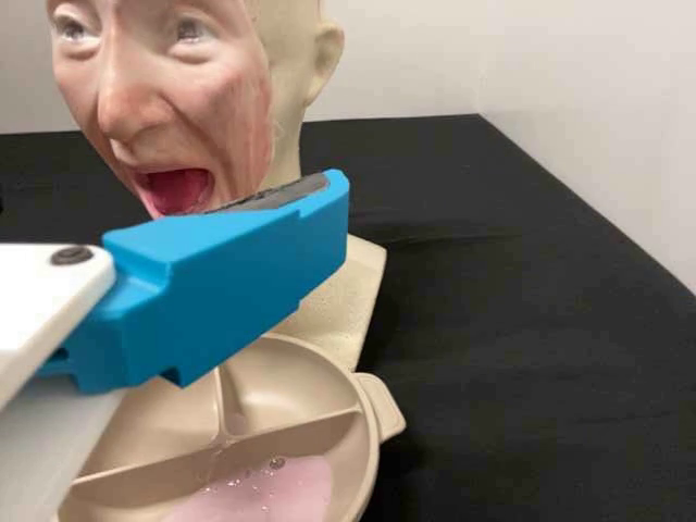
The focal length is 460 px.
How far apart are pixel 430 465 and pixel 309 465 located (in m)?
0.077

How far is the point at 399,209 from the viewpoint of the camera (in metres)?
0.597

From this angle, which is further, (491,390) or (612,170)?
(612,170)

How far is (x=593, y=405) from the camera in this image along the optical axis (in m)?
0.334

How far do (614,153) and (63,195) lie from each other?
71.7cm

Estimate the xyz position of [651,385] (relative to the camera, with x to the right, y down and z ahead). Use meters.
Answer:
(0.217, 0.096, 0.347)

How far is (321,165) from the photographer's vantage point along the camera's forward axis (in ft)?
2.402

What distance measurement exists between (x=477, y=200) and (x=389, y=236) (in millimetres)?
147

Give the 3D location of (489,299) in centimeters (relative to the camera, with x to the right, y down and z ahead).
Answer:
(12.5, 4.2, 43.5)

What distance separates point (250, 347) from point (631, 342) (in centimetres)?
30.2

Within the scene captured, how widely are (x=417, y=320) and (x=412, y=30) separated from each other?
2.148 ft

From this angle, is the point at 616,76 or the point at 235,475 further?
the point at 616,76

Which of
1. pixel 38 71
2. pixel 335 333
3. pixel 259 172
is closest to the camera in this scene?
pixel 259 172

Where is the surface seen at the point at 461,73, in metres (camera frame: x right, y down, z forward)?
(0.204, -0.347, 0.902)

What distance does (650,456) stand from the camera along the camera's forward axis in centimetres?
30.0

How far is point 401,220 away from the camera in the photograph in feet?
1.874

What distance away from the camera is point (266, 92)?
0.797 ft

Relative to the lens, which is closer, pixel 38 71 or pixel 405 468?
pixel 405 468

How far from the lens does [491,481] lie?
289 mm

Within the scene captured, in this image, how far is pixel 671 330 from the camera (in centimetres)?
39.4

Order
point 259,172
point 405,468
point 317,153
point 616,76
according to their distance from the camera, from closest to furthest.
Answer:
point 259,172 < point 405,468 < point 616,76 < point 317,153

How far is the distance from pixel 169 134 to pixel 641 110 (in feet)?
1.578

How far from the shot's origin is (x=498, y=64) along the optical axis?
2.750ft
